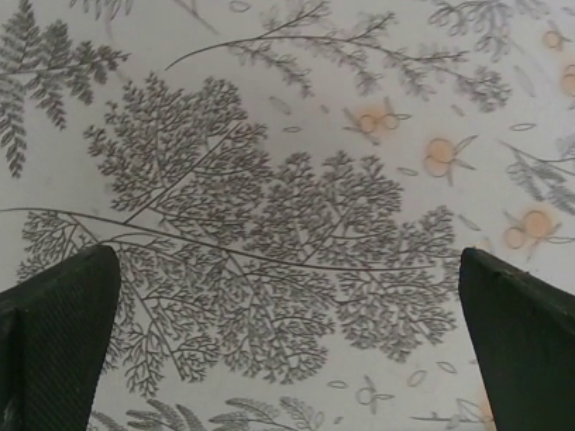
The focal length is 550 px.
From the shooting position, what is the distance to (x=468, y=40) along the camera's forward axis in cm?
21.5

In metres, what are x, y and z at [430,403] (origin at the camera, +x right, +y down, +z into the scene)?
(0.051, 0.068, 0.202)

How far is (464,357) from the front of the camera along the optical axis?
20.6 centimetres

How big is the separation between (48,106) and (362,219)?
0.12 meters

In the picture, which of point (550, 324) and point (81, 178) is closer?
point (550, 324)

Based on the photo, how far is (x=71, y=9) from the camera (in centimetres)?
18.4

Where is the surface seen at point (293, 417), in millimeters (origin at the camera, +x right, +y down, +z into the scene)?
(2, 69, 191)

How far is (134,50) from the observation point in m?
0.19

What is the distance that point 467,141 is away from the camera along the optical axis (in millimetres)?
212

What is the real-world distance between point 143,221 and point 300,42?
3.39 inches

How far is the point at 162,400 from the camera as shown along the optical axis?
7.21 inches

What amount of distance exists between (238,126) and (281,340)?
0.08 m

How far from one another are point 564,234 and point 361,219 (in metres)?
0.08

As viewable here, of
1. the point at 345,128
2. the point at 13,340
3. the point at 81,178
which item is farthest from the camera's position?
the point at 345,128

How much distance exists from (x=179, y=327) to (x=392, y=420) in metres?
0.08

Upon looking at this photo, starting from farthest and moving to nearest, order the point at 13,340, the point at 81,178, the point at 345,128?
the point at 345,128, the point at 81,178, the point at 13,340

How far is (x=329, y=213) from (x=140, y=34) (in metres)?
0.09

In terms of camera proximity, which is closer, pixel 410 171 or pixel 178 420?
pixel 178 420

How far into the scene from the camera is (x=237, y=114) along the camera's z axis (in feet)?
0.64

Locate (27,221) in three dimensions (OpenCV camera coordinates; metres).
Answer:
(-0.084, 0.002, 0.178)

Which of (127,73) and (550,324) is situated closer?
(550,324)

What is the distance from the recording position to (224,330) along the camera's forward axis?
189 millimetres

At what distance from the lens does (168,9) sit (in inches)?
7.53
